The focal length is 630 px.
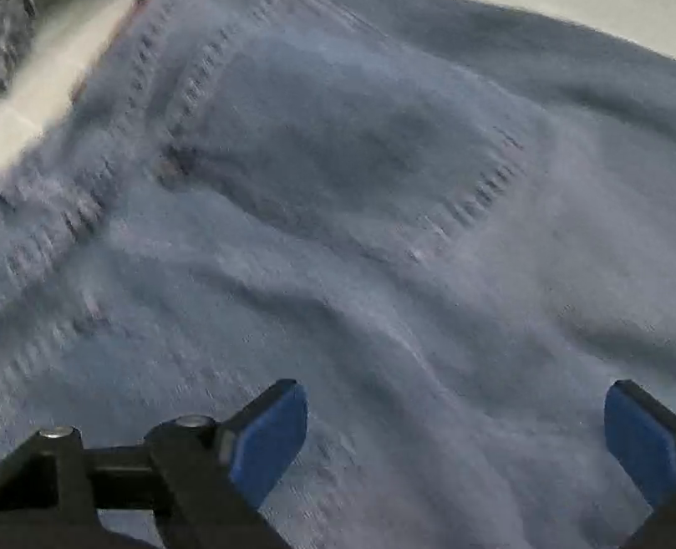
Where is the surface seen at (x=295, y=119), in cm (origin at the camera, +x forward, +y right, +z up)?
(24.4, -1.8, 6.1)

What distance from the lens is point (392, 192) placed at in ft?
0.799

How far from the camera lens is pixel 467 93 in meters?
0.260

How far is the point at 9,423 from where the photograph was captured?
19.6cm

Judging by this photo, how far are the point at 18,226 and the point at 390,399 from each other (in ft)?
0.541

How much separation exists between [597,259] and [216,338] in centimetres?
14.9

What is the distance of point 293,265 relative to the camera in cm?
22.5

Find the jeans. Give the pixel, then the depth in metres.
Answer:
(457, 222), 0.239 metres

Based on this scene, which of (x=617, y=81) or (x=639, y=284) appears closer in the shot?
(x=639, y=284)

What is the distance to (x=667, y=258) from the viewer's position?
9.19 inches

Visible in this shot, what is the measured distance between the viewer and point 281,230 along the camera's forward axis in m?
0.238

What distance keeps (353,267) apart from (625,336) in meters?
0.106

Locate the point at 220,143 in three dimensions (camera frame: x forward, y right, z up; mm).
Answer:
(245, -49, 52)

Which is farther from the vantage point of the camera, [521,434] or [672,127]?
[672,127]

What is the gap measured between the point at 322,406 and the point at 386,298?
45 mm

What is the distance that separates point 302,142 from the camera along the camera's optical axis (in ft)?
0.799

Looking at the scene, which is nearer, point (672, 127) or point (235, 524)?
point (235, 524)

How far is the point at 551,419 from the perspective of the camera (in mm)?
201
